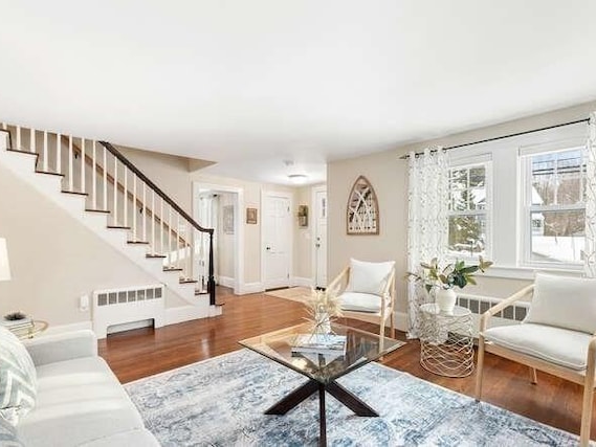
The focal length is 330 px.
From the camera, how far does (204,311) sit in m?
4.52

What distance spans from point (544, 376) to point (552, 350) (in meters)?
1.02

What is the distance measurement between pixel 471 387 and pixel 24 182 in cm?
436

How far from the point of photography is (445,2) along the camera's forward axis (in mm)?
1441

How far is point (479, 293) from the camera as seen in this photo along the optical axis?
3.20 m

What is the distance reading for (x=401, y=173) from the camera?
3867mm

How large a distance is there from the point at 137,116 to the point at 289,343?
90.8 inches

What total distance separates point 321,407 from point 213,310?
310 centimetres

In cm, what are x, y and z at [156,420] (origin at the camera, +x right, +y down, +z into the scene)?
(-86, 120, 204)

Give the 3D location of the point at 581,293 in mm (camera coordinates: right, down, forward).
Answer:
(1875, 464, 2150)

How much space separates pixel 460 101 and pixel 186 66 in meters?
2.00

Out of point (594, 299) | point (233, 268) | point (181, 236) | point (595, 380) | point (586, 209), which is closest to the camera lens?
point (595, 380)

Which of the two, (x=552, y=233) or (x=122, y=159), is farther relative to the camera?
(x=122, y=159)

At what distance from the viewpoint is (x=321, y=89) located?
7.62 ft

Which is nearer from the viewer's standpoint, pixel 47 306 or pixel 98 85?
pixel 98 85

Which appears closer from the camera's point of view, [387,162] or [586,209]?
[586,209]

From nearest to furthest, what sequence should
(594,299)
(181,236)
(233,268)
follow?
1. (594,299)
2. (181,236)
3. (233,268)

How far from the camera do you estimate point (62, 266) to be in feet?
11.5

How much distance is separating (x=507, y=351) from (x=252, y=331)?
260 centimetres

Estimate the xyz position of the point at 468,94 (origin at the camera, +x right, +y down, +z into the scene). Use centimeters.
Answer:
(126, -95, 242)

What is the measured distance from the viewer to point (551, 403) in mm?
2202

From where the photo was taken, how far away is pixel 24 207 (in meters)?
3.29

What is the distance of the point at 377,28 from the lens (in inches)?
64.3
